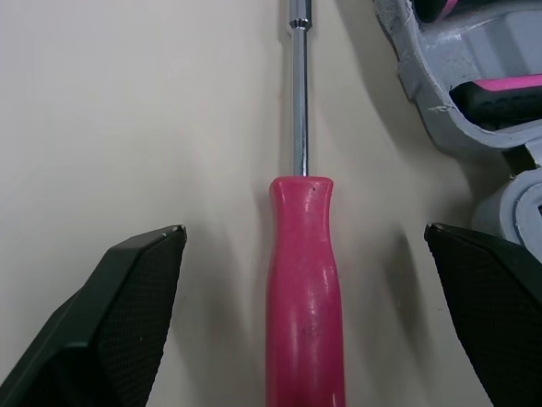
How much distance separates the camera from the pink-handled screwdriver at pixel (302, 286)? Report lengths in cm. Looks like 9.3 cm.
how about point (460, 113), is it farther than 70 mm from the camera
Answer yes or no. Yes
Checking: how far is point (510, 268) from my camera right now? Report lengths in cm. It's roughly 6.6 cm from the lens.
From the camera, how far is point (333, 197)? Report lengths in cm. About 11.6 cm from the camera.
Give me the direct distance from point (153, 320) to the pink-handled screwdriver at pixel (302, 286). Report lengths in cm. 3.7 cm or so.
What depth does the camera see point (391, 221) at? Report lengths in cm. It's about 11.3 cm away.
